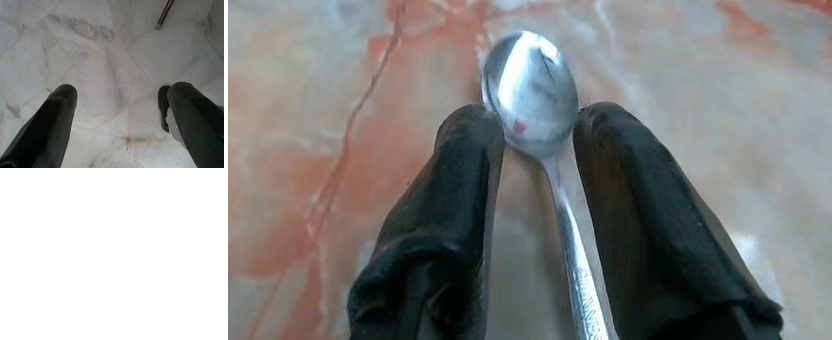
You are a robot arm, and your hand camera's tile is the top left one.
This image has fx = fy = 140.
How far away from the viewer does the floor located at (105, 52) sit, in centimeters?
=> about 65.0 centimeters
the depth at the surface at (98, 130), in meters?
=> about 0.646 meters
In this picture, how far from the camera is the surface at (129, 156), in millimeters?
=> about 616 millimeters
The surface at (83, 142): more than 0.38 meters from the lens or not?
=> yes
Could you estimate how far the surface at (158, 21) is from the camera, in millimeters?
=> about 613 millimeters
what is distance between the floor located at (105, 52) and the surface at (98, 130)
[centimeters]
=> about 35.3 centimeters
